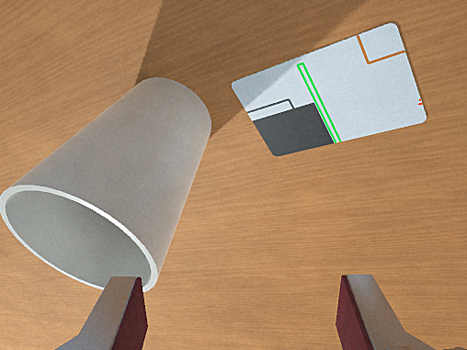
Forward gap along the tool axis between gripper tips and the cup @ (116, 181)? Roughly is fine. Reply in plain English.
To be level with the cup @ (116, 181), the gripper must still advance 4 centimeters.
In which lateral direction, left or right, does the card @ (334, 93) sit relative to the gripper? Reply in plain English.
To bring the tool in line with the card @ (334, 93), nudge it right.
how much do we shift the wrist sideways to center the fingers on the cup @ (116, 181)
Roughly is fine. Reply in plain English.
Relative to the jaws, the side-to-side position of the cup @ (116, 181) is 5 centimeters to the left.
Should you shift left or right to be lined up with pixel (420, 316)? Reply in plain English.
Pixel (420, 316) is positioned to the gripper's right.
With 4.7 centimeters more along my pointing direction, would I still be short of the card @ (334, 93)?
yes
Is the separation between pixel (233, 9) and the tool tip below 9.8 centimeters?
no
